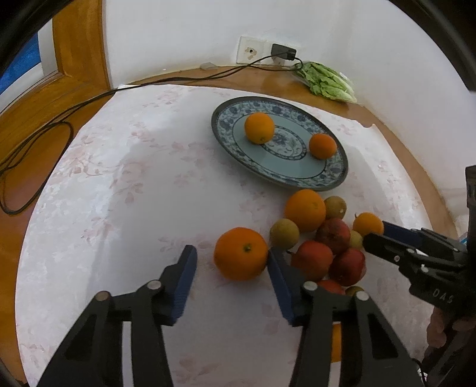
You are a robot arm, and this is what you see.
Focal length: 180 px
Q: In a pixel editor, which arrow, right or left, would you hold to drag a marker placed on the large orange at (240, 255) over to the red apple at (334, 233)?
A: right
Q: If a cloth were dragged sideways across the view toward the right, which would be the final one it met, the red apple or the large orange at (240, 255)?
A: the red apple
